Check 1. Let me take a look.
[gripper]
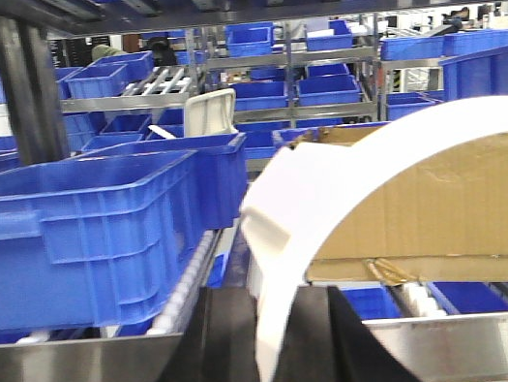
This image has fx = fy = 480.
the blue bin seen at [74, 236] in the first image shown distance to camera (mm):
530
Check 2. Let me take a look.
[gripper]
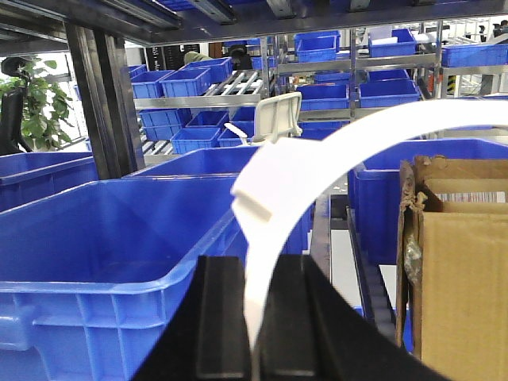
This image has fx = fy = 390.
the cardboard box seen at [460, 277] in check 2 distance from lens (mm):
328
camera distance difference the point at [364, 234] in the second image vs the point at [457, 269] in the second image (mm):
357
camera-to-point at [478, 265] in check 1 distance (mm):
589
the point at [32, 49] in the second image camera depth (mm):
976
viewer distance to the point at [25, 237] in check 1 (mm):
534
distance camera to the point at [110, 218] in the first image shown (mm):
520
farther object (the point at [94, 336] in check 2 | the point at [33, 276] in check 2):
point at [33, 276] in check 2
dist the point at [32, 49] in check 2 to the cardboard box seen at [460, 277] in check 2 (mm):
1053
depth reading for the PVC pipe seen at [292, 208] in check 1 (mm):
103
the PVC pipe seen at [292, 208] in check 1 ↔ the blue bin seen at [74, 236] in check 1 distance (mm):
476
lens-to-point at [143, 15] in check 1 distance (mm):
1054
